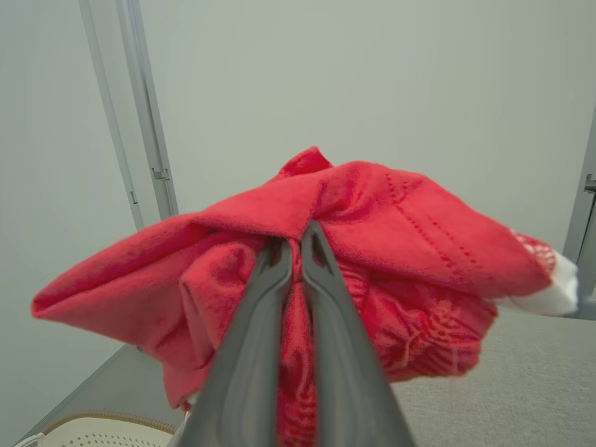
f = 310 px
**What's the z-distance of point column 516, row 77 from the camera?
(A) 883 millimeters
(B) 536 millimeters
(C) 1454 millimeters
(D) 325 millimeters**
B

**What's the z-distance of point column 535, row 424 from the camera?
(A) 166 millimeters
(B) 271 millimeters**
B

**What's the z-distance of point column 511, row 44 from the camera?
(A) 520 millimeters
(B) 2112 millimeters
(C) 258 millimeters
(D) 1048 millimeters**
A

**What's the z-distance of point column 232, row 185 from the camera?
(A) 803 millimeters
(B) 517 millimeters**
A

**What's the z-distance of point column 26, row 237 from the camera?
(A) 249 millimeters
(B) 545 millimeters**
B

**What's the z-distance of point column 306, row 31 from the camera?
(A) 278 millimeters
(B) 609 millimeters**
B

